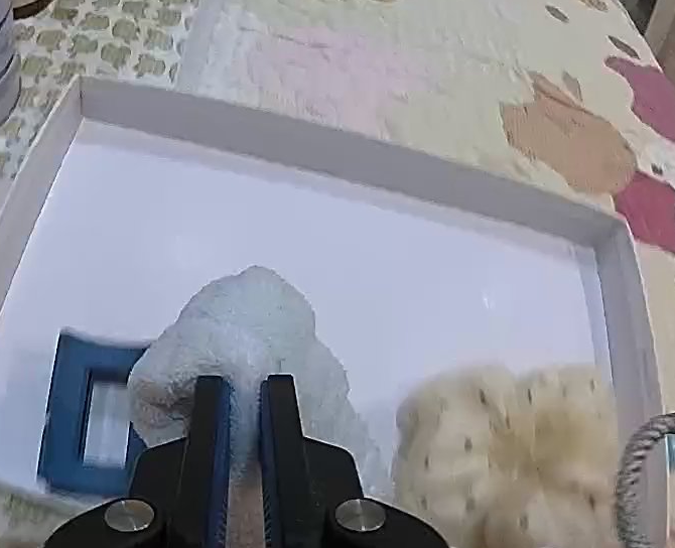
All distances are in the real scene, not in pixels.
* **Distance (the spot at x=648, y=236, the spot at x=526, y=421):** 0.222 metres
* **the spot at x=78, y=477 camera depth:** 0.208 metres
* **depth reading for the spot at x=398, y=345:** 0.308 metres
